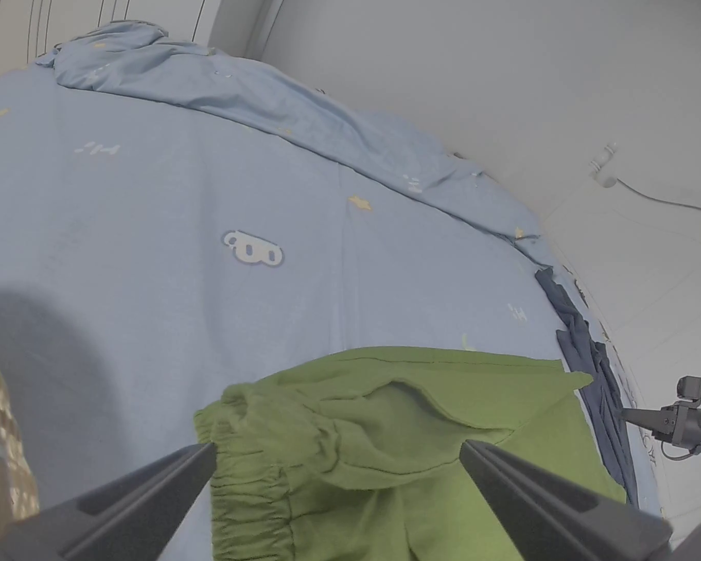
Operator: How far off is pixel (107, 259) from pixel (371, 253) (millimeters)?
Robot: Approximately 241 mm.
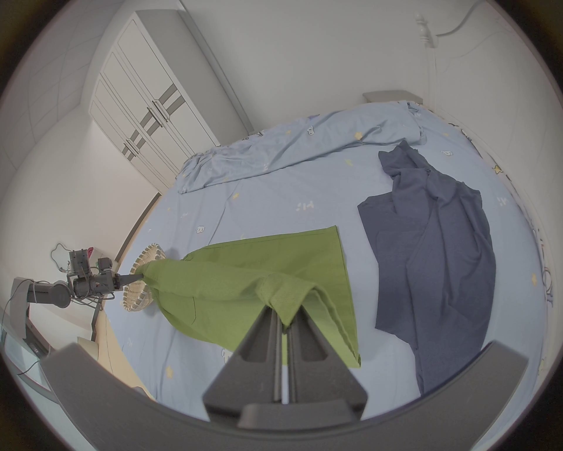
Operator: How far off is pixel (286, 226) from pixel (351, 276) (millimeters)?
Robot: Approximately 202 mm.
